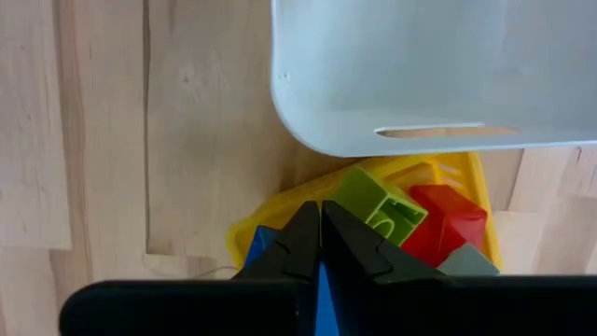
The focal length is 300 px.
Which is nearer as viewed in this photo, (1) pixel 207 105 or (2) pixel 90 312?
(2) pixel 90 312

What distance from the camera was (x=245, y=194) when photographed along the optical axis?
7.22 inches

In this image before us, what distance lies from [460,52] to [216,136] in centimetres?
14.4

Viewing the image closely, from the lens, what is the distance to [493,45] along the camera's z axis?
167mm

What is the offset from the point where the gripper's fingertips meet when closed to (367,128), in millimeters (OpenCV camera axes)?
(26, -38, 50)

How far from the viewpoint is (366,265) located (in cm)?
6.3

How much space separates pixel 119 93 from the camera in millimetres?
163

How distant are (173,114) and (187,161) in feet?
0.091

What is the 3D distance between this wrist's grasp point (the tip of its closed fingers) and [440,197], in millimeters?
58

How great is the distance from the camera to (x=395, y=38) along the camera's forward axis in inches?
6.41

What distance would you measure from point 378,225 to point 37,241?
0.199 metres

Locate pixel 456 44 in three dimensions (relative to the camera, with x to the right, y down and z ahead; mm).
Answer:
(88, -67, 166)

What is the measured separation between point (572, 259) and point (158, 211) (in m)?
0.285

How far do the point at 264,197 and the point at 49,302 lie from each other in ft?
0.504

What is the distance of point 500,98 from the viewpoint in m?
0.170

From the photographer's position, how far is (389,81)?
0.550 ft

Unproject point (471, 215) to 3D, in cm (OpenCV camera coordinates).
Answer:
(7.0, 2.0, 12.1)

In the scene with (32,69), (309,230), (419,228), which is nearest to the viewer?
(309,230)

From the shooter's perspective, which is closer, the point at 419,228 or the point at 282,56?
the point at 419,228

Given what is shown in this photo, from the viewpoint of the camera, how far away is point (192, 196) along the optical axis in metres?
0.181

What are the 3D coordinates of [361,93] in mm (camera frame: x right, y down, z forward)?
(36, -40, 167)

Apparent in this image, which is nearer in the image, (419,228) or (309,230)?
(309,230)

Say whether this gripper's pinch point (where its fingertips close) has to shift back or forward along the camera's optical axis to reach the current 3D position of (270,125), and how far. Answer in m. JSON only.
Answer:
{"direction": "forward", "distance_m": 0.064}

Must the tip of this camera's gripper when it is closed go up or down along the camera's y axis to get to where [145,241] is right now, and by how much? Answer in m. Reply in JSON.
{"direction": "down", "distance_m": 0.028}

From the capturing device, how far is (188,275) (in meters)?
0.194

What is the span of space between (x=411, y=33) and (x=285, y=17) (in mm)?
68

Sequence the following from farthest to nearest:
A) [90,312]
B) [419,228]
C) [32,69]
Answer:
1. [32,69]
2. [419,228]
3. [90,312]
